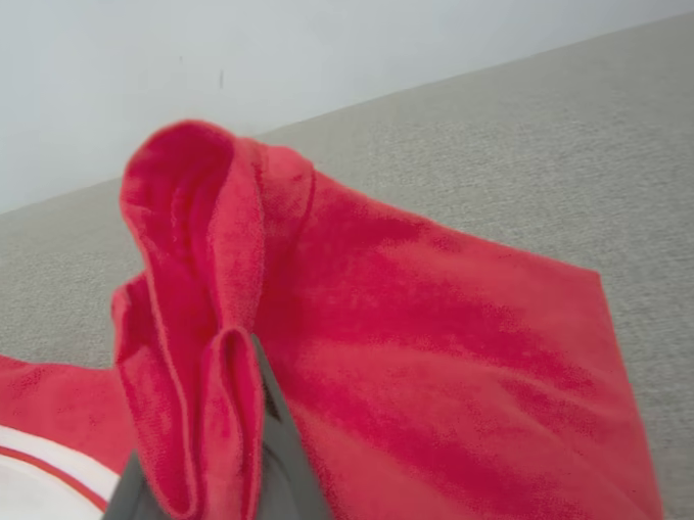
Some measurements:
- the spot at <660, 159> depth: 10 inches
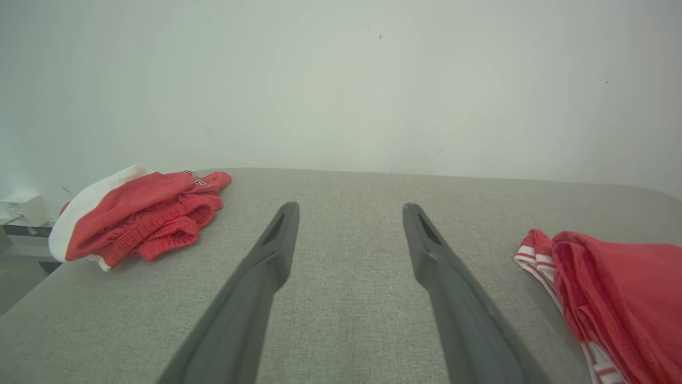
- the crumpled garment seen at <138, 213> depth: 11 inches
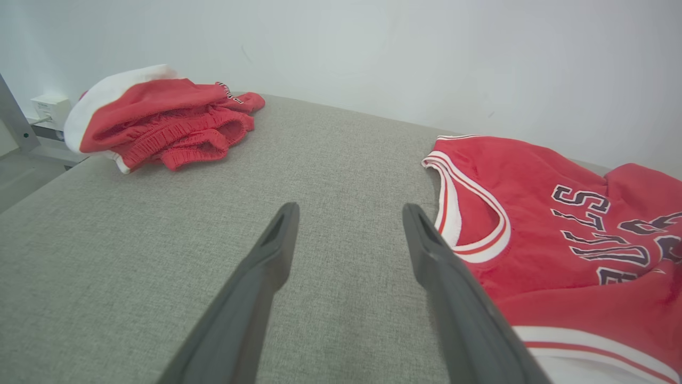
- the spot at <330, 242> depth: 8 inches
